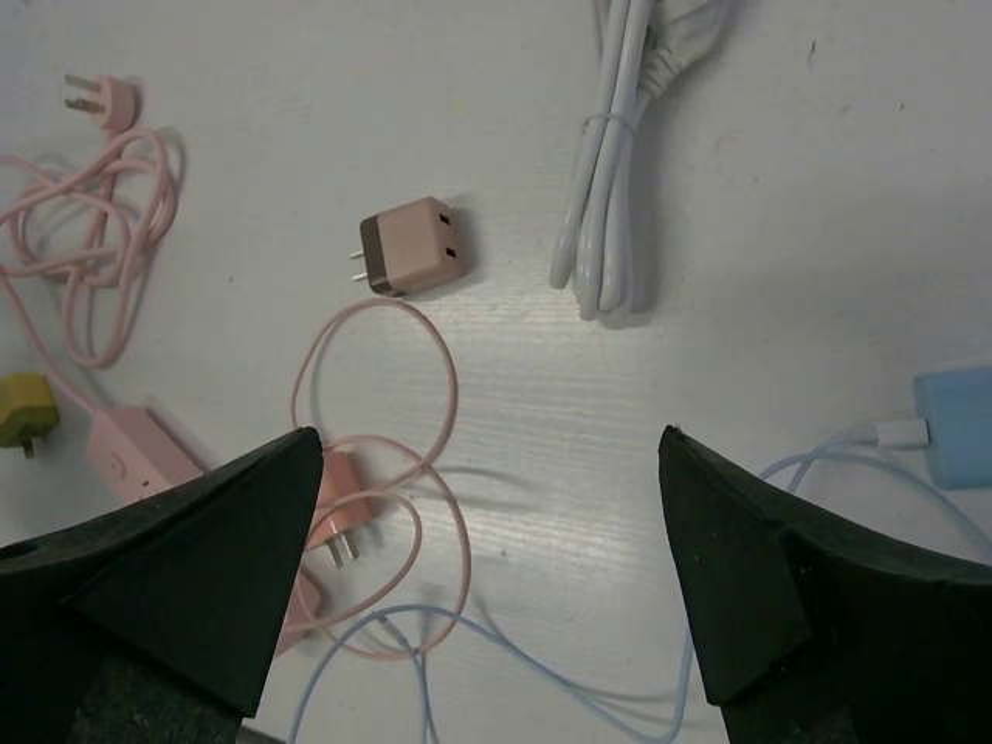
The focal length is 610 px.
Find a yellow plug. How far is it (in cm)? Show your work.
Location: (28, 414)
Endpoints: (29, 374), (29, 456)
Span in the image = 456 - 374 = 82 px
True span ≈ 6.4 cm
Distance = focal length * true span / span in the image = 610 * 6.4 / 82 = 47.6 cm
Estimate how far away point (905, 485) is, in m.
0.238
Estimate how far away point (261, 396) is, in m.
0.379
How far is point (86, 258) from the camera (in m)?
0.436
